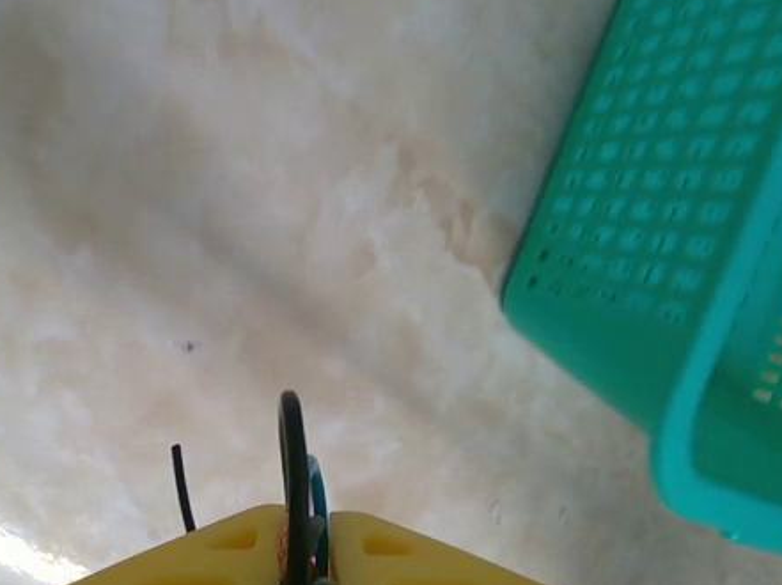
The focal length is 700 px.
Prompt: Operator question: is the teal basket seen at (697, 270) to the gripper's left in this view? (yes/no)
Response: No

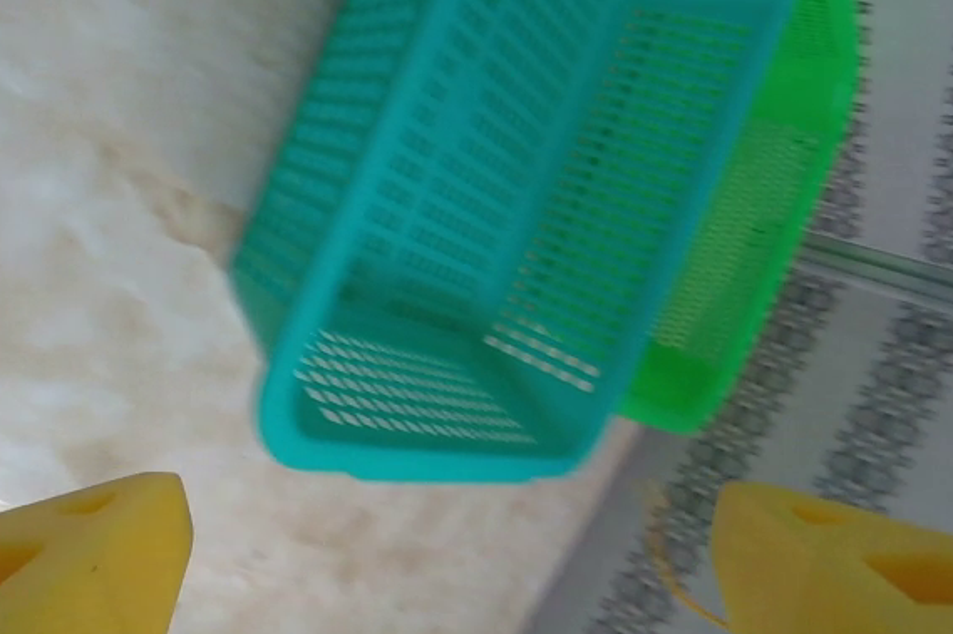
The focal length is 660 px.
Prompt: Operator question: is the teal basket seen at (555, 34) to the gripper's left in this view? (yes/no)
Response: No

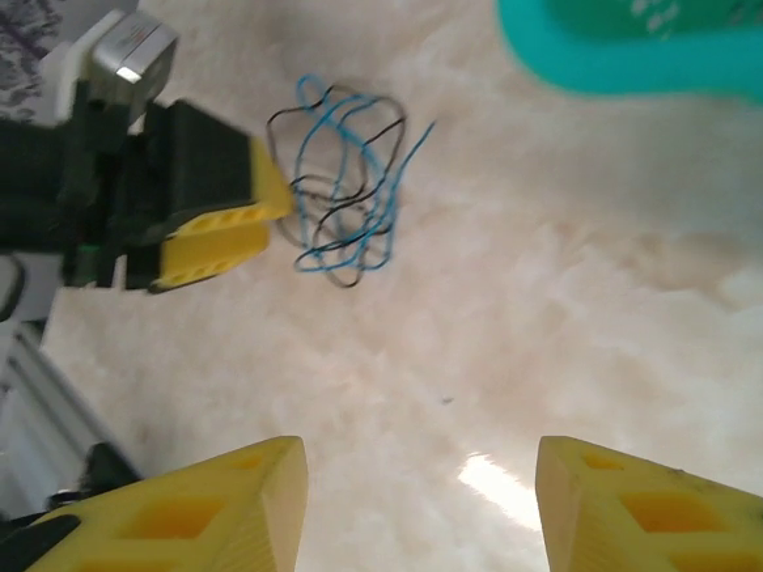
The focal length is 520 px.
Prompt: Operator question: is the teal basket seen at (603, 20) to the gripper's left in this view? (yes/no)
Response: No

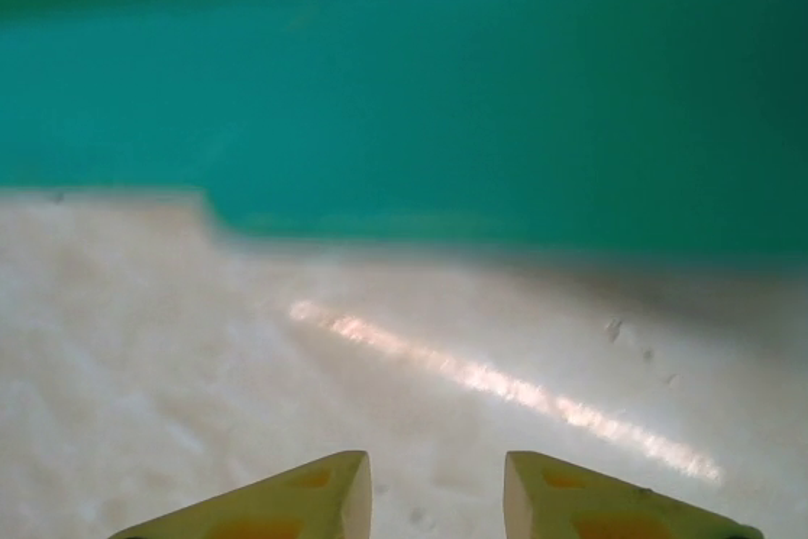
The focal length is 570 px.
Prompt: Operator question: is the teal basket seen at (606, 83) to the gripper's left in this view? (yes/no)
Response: No

